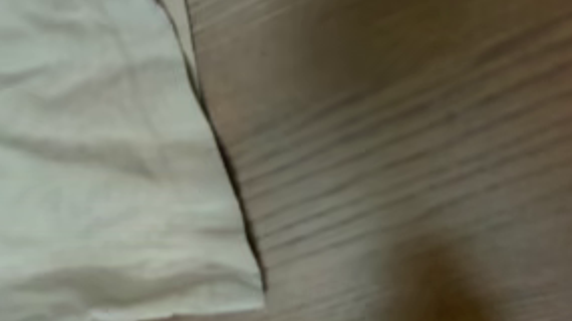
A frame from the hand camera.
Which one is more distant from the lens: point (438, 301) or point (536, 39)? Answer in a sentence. Point (438, 301) is further.
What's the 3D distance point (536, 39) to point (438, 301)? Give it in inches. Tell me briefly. Estimated: 5.4 in.
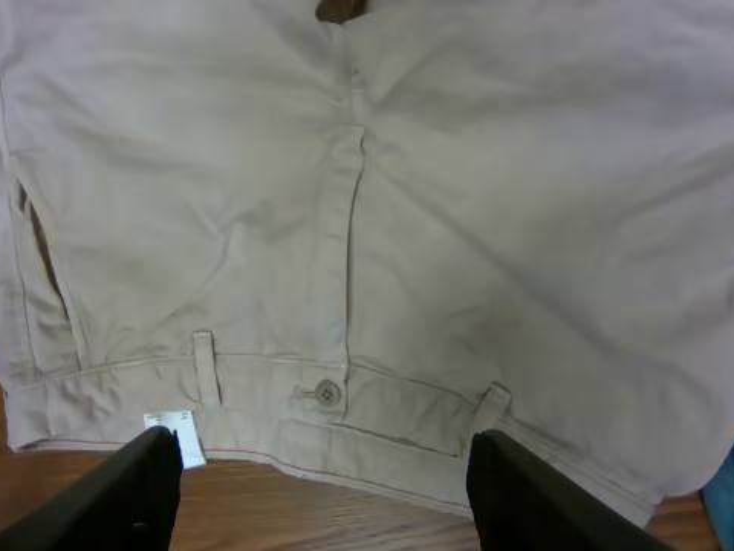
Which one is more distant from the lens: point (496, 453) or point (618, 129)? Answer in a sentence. Point (618, 129) is further.
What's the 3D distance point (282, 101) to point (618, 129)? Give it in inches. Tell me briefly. Estimated: 7.9 in.
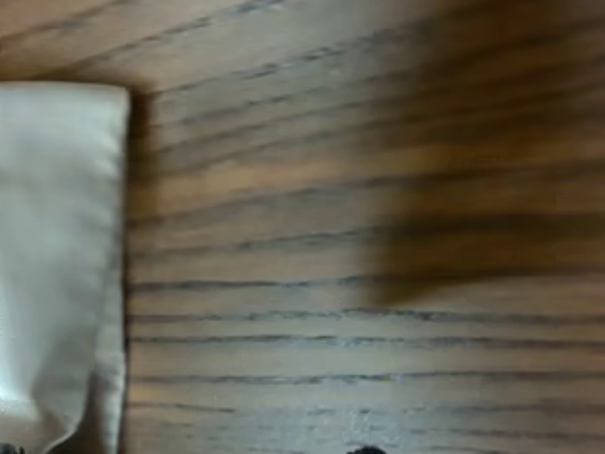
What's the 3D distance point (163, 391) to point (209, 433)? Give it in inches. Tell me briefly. Estimated: 0.6 in.
